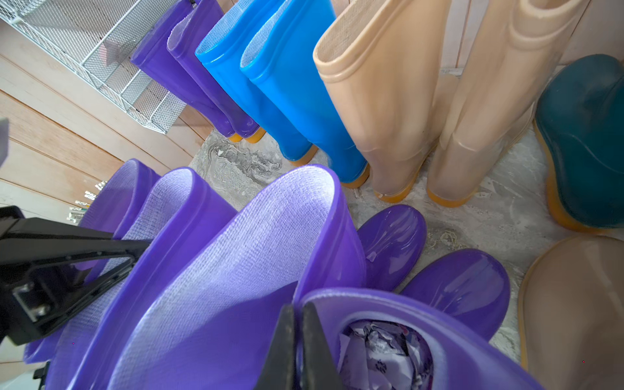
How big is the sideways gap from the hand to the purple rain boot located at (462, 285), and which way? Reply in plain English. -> The arm's lateral step to align the jaws with the purple rain boot located at (462, 285) is 184 mm right.
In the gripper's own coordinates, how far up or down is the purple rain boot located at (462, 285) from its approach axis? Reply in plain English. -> For the arm to point straight at the purple rain boot located at (462, 285), its up/down shift in the gripper's frame is 110 mm down.
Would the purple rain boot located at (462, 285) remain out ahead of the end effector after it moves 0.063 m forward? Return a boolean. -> True
